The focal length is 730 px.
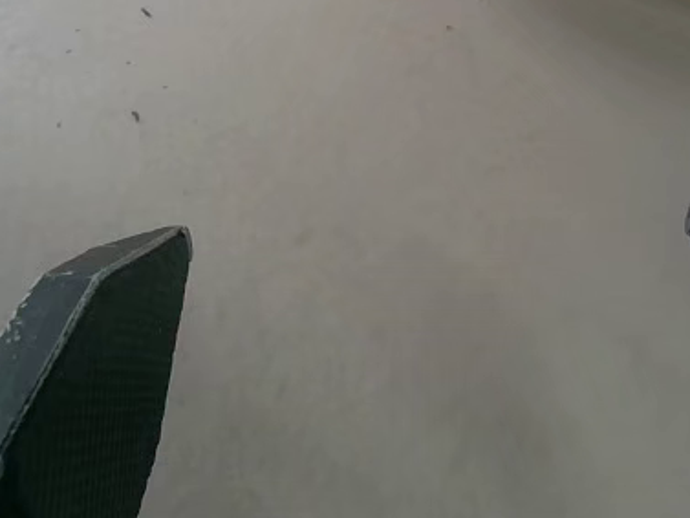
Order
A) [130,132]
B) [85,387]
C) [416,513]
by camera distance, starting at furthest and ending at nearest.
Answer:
[130,132]
[416,513]
[85,387]

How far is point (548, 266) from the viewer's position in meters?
0.160

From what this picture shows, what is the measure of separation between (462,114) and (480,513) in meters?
0.099

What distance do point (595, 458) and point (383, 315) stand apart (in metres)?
0.049

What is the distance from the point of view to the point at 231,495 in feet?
0.420

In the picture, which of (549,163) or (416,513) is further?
(549,163)

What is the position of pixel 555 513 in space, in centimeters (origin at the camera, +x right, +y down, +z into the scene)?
(3.8, 4.6, 13.2)

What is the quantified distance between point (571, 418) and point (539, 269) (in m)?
0.034

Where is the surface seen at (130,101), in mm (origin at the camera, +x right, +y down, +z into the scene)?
(-51, -38, 173)

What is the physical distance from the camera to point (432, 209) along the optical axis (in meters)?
0.166

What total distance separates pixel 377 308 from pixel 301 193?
0.033 m

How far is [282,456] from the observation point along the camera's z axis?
13.3cm

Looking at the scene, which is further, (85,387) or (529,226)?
(529,226)

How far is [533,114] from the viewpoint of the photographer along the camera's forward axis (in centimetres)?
18.7

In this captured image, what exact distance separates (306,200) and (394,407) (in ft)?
0.168

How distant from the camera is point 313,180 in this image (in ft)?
0.549

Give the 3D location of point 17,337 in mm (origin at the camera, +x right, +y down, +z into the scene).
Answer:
(-30, 7, 68)

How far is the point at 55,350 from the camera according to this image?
6.6 cm

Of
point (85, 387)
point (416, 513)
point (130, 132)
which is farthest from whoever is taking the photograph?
point (130, 132)

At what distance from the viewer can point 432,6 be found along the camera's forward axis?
0.682 feet

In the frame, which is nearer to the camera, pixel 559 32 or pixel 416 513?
pixel 416 513

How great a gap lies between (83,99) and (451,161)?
3.53 inches

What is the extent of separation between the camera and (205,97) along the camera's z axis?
0.177 m
